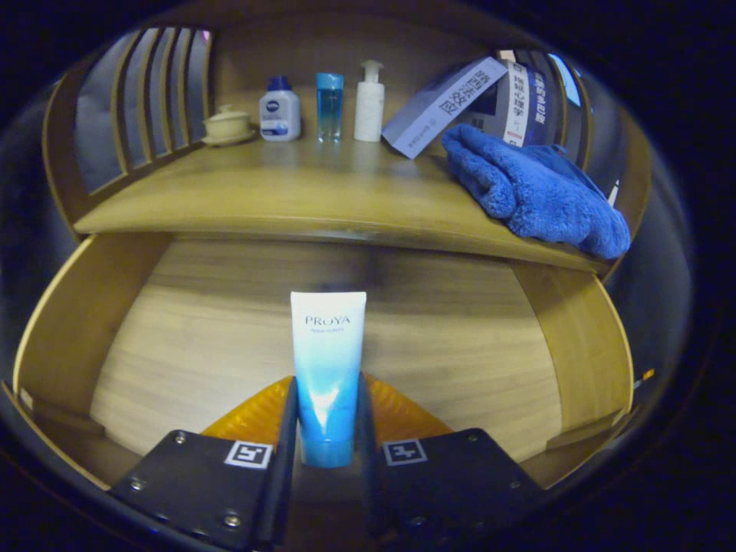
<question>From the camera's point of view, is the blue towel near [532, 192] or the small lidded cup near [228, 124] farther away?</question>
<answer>The small lidded cup.</answer>
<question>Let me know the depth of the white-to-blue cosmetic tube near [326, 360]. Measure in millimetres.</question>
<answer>114 millimetres.</answer>
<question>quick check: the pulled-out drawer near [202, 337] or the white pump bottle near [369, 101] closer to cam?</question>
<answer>The pulled-out drawer.</answer>
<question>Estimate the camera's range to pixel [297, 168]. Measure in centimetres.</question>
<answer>21.9 centimetres.</answer>
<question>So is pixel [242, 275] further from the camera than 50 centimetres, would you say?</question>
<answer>Nope.</answer>
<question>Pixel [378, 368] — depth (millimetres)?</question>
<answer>191 millimetres.</answer>
